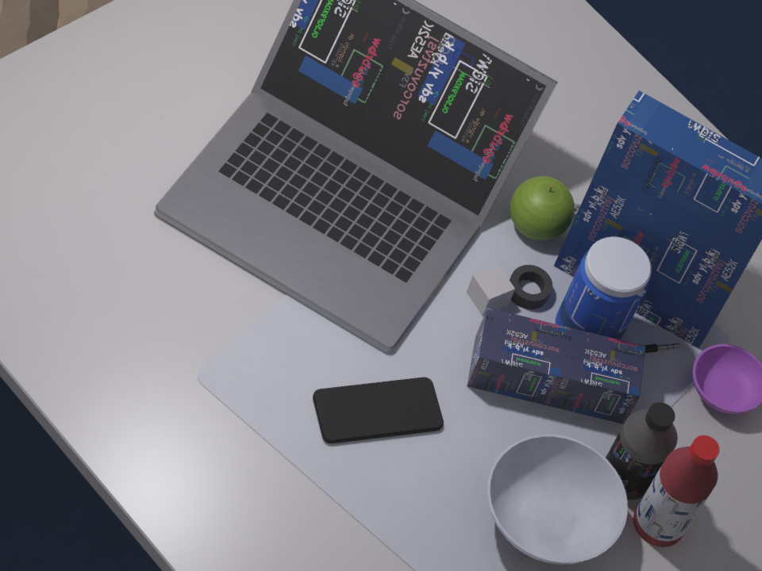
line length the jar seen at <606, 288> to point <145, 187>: 0.56m
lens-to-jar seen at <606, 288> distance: 2.52m
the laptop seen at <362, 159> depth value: 2.71m
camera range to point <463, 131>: 2.66m
